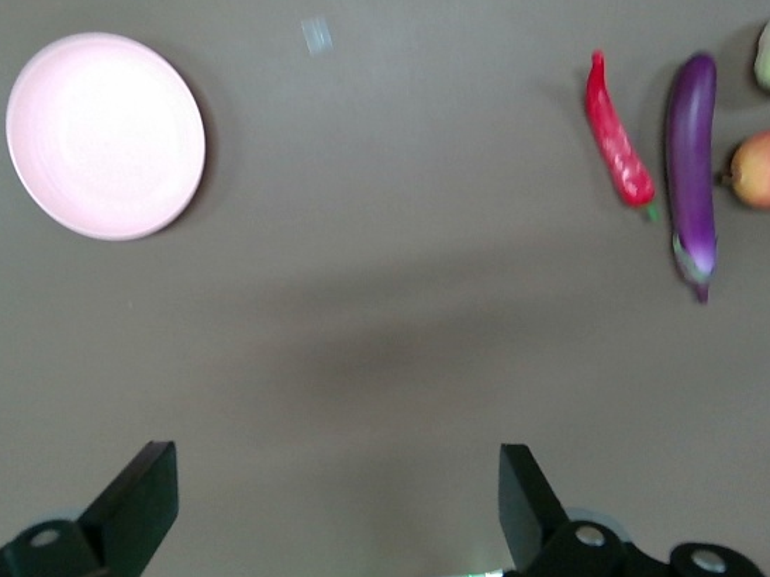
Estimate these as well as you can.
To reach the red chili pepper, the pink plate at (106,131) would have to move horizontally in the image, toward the right.
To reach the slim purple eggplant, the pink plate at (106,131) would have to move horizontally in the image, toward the right.
